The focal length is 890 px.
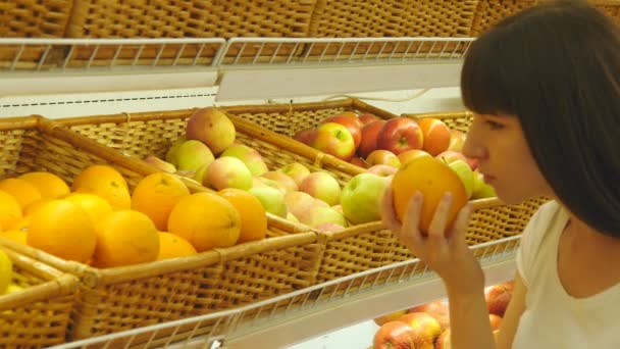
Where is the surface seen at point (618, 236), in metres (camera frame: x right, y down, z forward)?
(0.45, 0.09, 1.31)

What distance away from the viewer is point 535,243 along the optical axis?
1.60m

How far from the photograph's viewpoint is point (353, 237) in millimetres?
1700

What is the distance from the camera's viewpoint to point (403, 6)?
179cm

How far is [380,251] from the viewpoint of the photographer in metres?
1.79

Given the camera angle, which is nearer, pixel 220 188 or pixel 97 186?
pixel 97 186

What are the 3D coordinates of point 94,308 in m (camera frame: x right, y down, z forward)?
(-0.29, 0.18, 1.21)

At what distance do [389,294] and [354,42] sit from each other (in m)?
0.50

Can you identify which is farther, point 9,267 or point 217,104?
point 217,104

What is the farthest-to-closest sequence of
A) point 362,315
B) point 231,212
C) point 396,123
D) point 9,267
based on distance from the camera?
point 396,123 > point 362,315 > point 231,212 > point 9,267

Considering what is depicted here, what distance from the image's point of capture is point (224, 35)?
1405 mm

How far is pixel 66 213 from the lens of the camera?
1.25 m

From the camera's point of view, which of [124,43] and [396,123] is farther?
[396,123]

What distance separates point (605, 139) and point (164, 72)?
0.62 m

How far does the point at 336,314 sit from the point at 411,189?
42cm

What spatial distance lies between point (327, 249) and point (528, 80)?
22.3 inches

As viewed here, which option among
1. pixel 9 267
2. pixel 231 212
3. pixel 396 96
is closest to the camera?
pixel 9 267

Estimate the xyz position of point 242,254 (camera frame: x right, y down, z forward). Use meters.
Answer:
(-0.11, 0.13, 1.42)

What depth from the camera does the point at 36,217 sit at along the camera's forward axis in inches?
50.1

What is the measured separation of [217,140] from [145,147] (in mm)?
170

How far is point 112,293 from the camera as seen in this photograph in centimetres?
123

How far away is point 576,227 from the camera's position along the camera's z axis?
4.91 ft

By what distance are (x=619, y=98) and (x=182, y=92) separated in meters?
1.50
